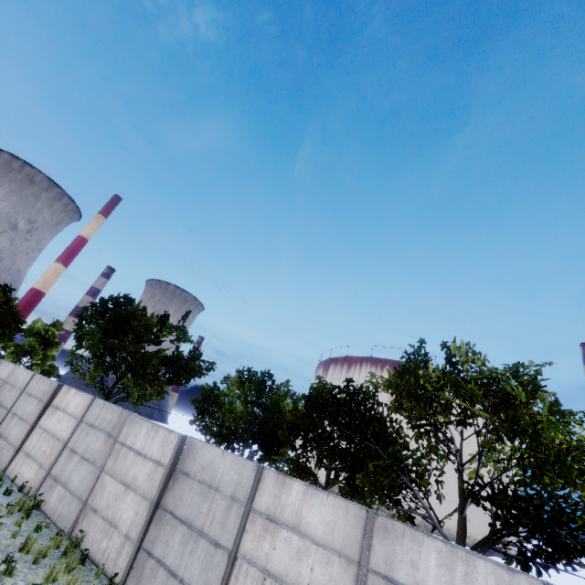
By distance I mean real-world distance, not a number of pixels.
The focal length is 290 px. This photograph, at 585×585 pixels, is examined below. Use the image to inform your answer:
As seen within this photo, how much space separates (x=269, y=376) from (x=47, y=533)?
10225 mm

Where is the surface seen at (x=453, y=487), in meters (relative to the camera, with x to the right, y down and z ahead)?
(31.21, 37.76, 56.59)

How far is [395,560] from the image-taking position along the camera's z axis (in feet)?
18.4

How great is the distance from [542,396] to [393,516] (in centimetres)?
539

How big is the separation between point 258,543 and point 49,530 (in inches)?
287

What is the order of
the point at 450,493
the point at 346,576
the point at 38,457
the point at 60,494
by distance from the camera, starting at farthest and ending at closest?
the point at 450,493 > the point at 38,457 > the point at 60,494 > the point at 346,576

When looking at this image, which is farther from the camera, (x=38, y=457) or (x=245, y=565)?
(x=38, y=457)

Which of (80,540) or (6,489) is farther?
(6,489)

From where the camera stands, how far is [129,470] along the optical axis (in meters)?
9.23

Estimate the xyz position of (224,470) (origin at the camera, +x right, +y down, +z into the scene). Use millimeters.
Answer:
(-1875, 4896, 8055)

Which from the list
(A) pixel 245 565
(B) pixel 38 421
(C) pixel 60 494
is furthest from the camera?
(B) pixel 38 421

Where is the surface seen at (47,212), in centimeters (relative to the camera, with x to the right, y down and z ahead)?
(-6301, -2061, 7538)

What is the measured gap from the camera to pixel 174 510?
802 cm

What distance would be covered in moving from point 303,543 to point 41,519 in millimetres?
9186

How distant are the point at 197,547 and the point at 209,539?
0.37 meters

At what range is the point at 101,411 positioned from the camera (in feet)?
37.9

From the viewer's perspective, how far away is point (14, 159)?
70000mm

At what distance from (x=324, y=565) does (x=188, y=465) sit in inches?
179

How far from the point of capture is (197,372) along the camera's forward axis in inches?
677

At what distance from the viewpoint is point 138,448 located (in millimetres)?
9500

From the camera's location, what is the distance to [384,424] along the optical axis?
9.85 metres

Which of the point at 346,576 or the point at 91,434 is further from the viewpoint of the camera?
the point at 91,434

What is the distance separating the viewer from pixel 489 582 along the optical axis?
4965 mm
